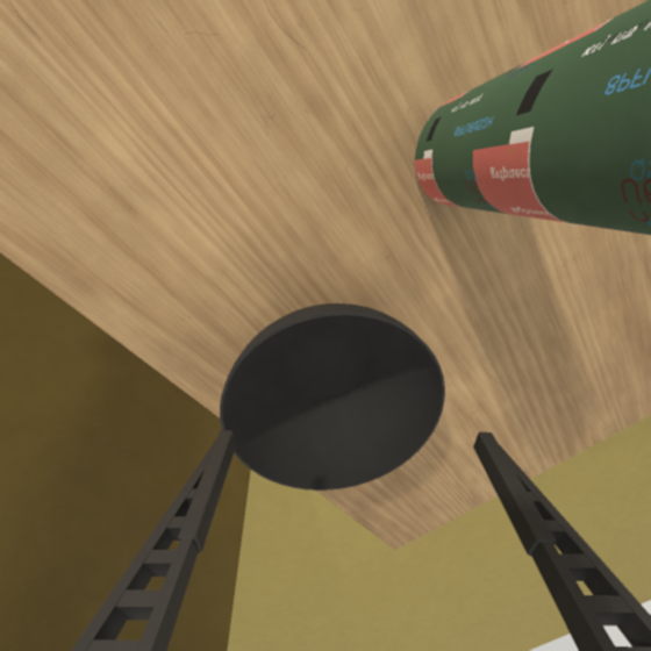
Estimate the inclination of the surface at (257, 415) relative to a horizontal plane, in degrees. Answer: 60 deg
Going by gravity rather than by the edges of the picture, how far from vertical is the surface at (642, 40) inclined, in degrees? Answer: 0 deg
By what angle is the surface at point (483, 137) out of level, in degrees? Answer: 90 deg
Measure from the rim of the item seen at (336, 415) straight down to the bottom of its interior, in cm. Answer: 5.5 centimetres
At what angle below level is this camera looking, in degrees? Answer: 63 deg
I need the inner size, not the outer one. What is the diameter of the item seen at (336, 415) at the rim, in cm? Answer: 12.3 centimetres
